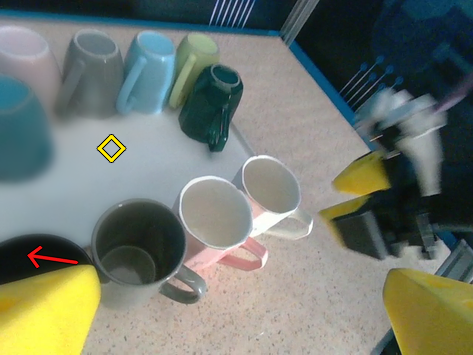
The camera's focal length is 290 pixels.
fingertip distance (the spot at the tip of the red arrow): 225 mm
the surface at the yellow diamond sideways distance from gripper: left by 184 mm
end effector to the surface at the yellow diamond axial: 312 mm
